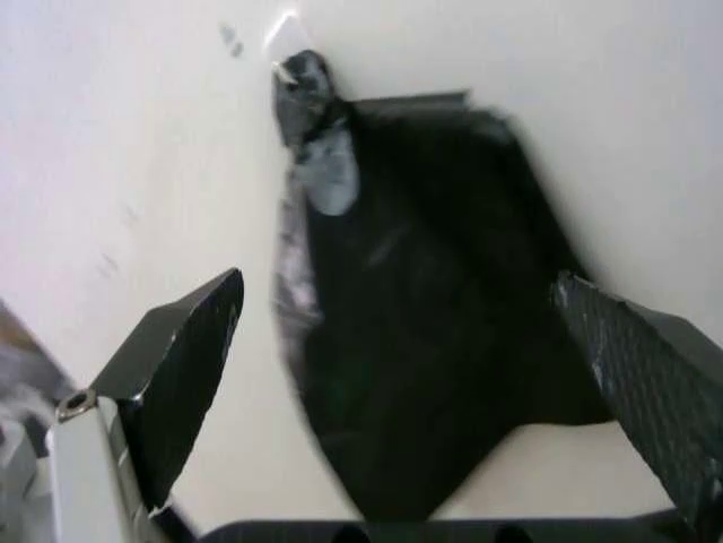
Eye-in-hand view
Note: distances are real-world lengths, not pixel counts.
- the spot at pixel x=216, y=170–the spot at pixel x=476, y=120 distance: 32 cm
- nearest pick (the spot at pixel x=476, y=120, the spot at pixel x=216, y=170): the spot at pixel x=476, y=120
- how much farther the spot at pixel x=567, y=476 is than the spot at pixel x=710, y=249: 14 cm
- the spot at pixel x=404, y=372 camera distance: 41 cm
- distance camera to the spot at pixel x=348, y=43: 36 cm
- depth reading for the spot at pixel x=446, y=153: 33 cm
